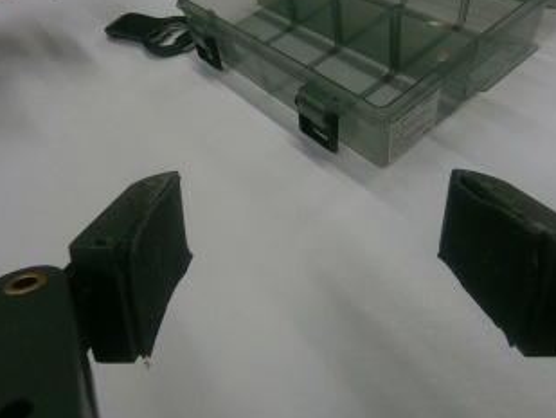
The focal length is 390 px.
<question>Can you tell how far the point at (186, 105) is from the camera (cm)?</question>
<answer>Roughly 26.4 centimetres.</answer>
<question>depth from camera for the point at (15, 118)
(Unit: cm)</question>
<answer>30.1 centimetres, roughly.</answer>
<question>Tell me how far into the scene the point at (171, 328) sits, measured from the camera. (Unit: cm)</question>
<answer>It's 17.0 centimetres away.</answer>
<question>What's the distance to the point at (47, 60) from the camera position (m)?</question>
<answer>Maybe 0.345 metres.</answer>
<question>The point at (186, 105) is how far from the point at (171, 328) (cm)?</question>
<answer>It comes to 15.4 centimetres.</answer>
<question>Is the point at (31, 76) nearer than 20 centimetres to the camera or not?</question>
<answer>No</answer>
